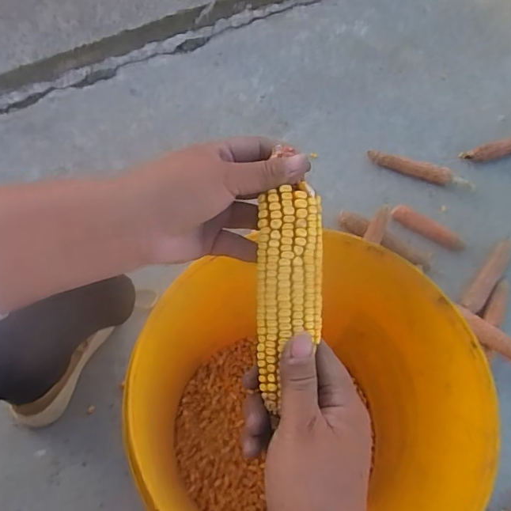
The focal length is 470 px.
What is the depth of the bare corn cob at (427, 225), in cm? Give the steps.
Endpoints: (392, 210), (464, 248)
Real size ≈ 14.4 cm
Size in the image = √((464 - 392)² + (248 - 210)²) = 81 px
Depth = focal length · real size / size in the image = 470 · 14.4 / 81 = 83.6 cm
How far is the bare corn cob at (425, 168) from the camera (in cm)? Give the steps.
Endpoints: (367, 155), (471, 184)
Real size ≈ 20.5 cm
Size in the image = √((471 - 367)² + (184 - 155)²) = 108 px
Depth = focal length · real size / size in the image = 470 · 20.5 / 108 = 89.2 cm
